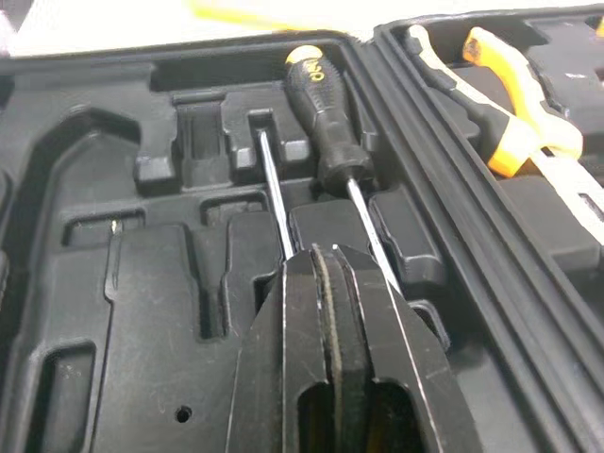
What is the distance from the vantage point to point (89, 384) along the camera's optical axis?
0.103 m

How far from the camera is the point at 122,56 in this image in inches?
6.75

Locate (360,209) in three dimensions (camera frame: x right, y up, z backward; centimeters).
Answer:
(1.9, 0.6, -12.2)

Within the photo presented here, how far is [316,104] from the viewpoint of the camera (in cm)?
14.9

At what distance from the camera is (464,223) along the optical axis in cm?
11.1

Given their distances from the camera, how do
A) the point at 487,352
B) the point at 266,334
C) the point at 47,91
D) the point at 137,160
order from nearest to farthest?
the point at 266,334 → the point at 487,352 → the point at 137,160 → the point at 47,91

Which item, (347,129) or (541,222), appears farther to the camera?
(347,129)

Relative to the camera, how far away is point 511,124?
136 millimetres

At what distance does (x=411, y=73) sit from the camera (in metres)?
0.156

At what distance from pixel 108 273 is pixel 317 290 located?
68 millimetres

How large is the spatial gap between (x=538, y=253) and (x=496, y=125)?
5.8 cm

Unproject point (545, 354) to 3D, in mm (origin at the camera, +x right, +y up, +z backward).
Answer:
(58, -30, -88)

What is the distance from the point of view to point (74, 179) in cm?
14.5

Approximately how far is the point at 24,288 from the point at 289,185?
0.094 meters

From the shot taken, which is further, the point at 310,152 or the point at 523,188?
the point at 310,152

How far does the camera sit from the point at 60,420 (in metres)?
0.097
